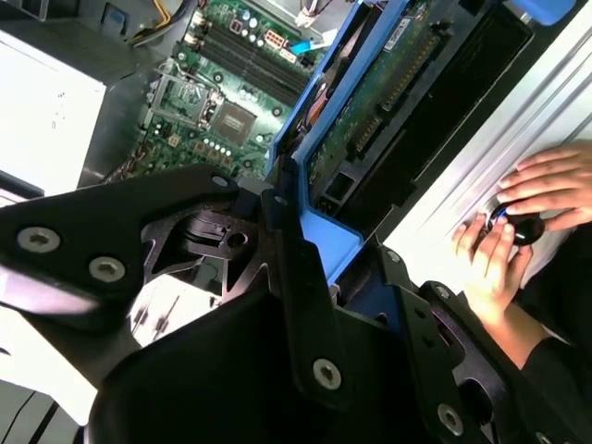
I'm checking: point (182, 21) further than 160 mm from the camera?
Yes.
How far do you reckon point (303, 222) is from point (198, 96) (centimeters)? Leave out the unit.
33.8
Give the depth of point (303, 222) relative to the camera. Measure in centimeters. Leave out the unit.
12.6
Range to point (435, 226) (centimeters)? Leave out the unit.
52.4
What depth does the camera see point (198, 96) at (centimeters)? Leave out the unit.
41.2
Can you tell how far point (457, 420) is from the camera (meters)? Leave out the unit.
0.072
